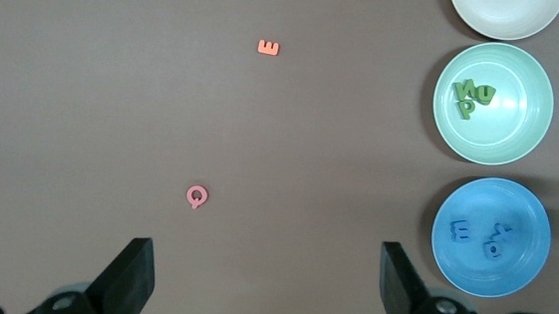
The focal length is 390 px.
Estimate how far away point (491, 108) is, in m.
0.644
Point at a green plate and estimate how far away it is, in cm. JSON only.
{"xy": [498, 130], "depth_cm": 64.4}
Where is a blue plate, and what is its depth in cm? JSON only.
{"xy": [491, 228], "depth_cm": 64.5}
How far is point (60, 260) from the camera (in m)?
0.641
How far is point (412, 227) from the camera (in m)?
0.651
